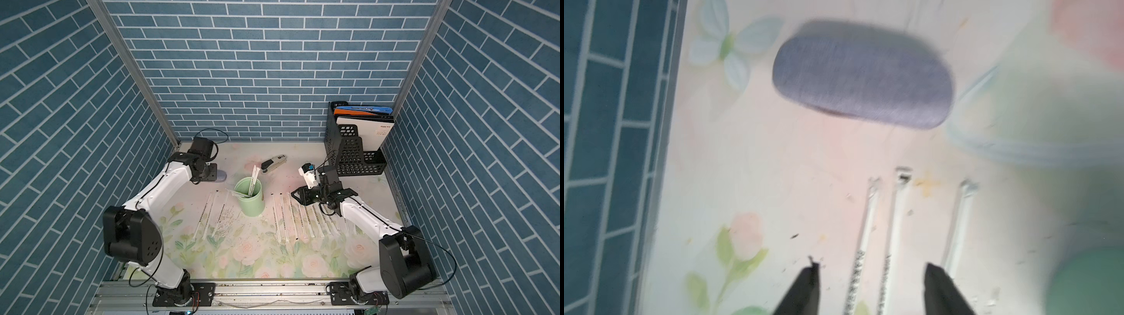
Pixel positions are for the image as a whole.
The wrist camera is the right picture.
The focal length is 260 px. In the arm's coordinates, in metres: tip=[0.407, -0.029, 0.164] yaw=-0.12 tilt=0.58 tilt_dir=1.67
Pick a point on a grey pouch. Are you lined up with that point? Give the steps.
Grey pouch: at (860, 74)
Where the gripper would land: (894, 196)
Offset right in the image ≈ -0.024 m
Offset up in the image ≈ 0.099 m
Image right, in the arm's axes = (cos(yaw), sin(yaw)) = (cos(-0.12), sin(-0.12)) = (0.993, -0.120)
Image up, in the arm's axes = (-sin(yaw), cos(yaw)) = (0.120, 0.993)
Move = offset right · image right + offset up · image up = -0.024 · (0.993, -0.120) + 0.099 · (0.120, 0.993) = (-0.012, 0.101) m
Goal = tip + move = (0.407, -0.029) + (-0.012, 0.101) = (0.395, 0.072) m
Distance to move = √((-0.012)² + 0.101²) = 0.102 m
Lined up (within 0.02 m)? 0.102 ≥ 0.02, so no
